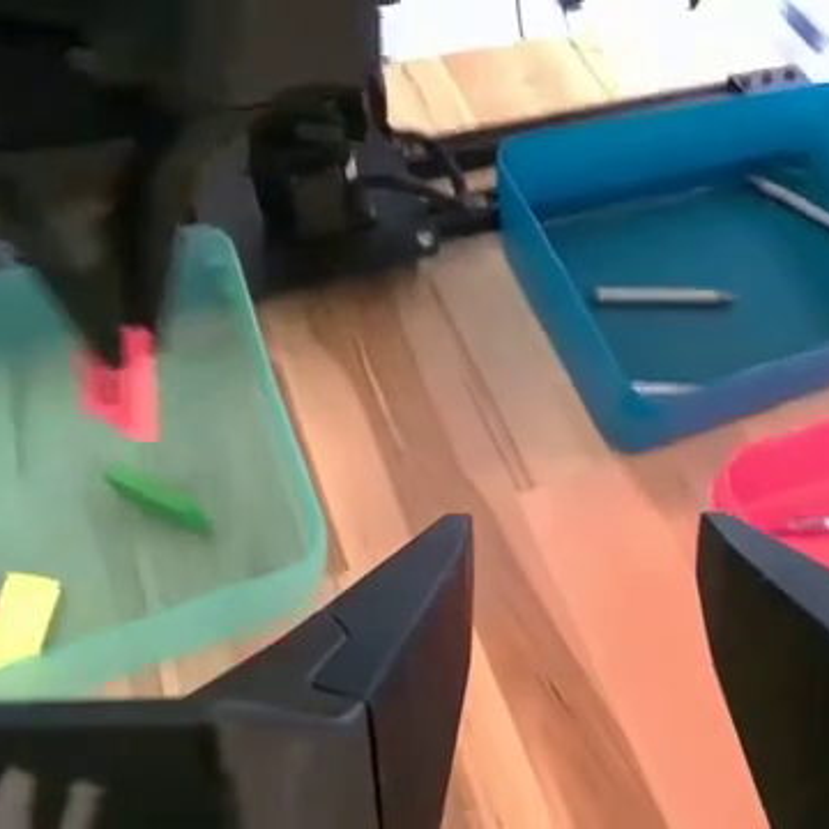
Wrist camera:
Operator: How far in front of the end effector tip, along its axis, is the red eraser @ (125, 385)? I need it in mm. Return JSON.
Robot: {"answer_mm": 120}
